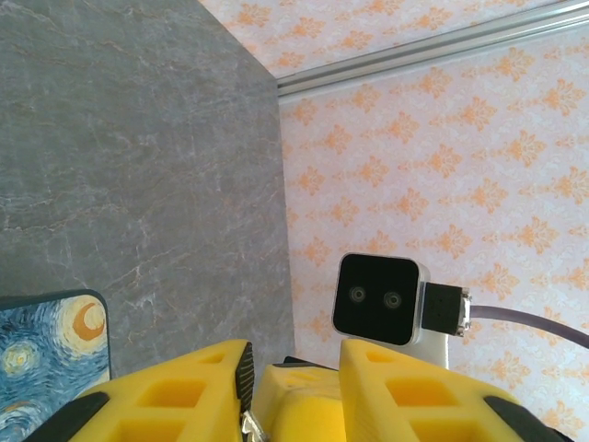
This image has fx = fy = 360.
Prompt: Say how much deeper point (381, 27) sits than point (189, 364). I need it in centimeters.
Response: 51.2 cm

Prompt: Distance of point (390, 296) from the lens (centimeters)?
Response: 17.4 cm

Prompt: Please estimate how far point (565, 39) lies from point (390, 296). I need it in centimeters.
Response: 64.1 cm

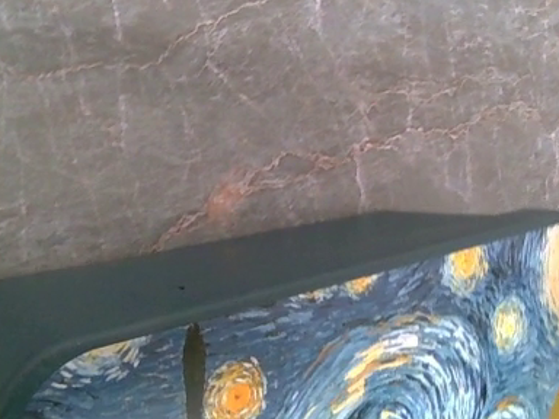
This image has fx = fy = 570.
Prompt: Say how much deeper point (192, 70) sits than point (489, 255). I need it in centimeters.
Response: 3.5 cm

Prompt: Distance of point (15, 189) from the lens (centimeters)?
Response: 14.9 cm

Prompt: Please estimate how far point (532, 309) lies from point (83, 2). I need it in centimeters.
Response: 15.1 cm

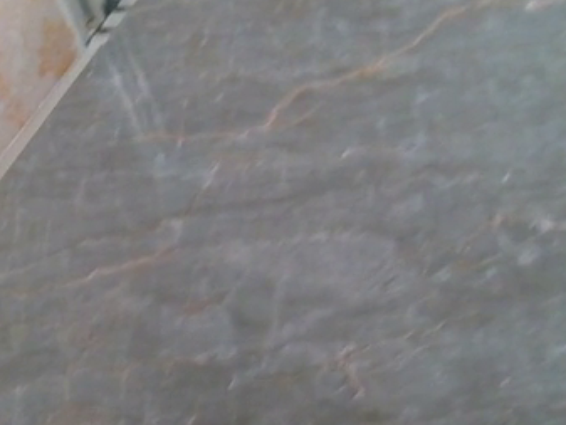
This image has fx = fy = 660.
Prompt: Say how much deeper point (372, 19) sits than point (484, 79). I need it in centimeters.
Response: 5.8 cm

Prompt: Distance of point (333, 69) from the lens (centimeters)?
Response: 38.4 cm

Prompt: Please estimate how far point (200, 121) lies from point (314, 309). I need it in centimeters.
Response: 15.0 cm

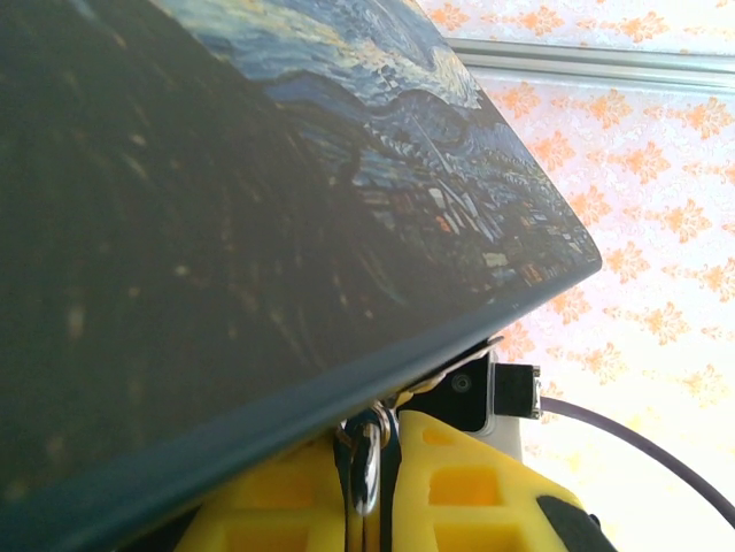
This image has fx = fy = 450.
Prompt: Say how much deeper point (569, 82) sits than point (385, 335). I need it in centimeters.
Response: 59.2 cm

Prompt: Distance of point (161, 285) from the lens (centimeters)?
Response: 4.6 cm

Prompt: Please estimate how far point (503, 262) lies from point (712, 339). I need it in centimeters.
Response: 66.1 cm

